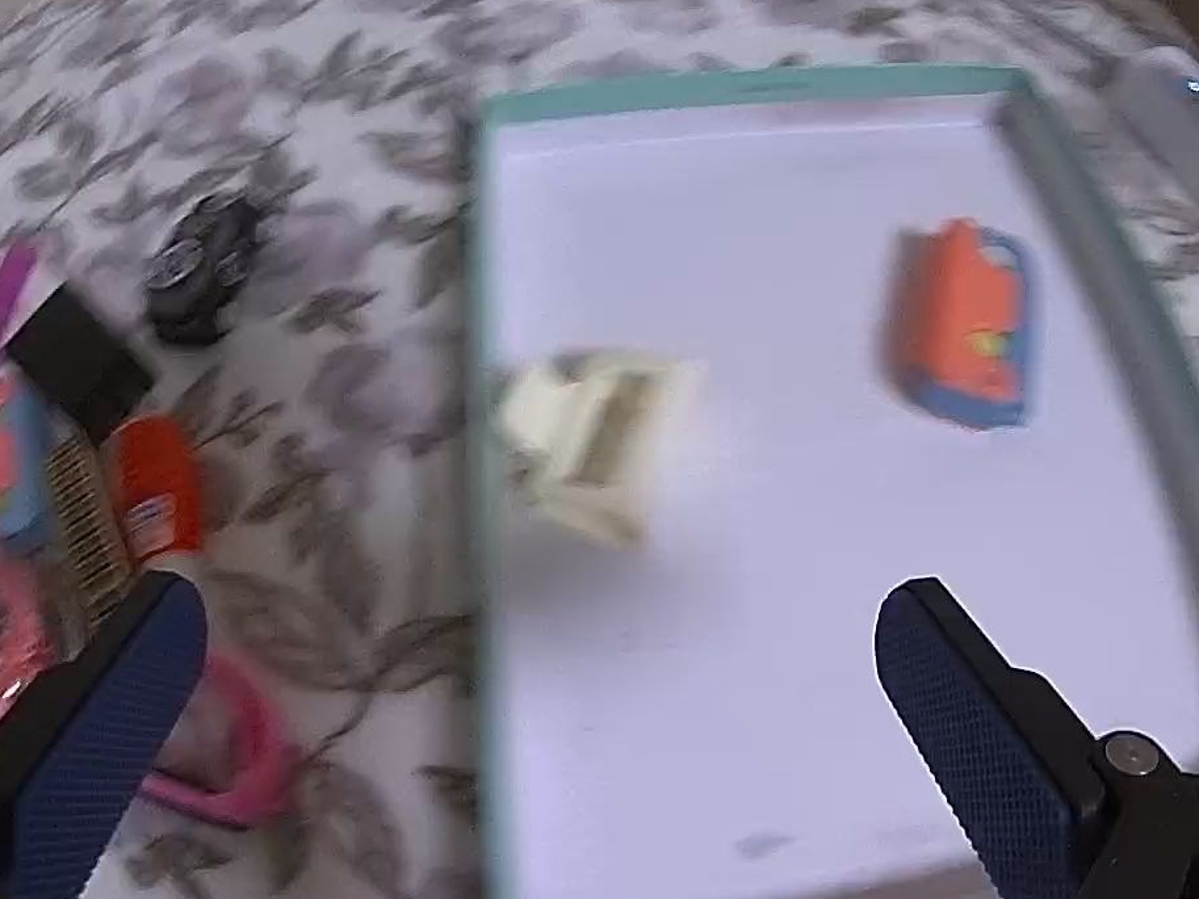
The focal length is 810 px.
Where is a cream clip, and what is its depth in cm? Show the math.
Location: (594, 436)
Opposite edges: (496, 409), (652, 456)
Apparent size = √((652 − 496)² + (456 − 409)²) = 163 px
True size ≈ 4.3 cm
Distance = focal length × true size / apparent size = 810 × 4.3 / 163 = 21.4 cm
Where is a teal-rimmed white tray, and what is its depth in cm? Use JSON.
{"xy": [1165, 364], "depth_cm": 20.9}
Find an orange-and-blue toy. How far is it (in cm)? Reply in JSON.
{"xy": [968, 331], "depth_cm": 22.1}
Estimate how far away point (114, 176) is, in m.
0.349
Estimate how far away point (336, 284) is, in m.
0.292
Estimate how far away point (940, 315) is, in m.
0.226
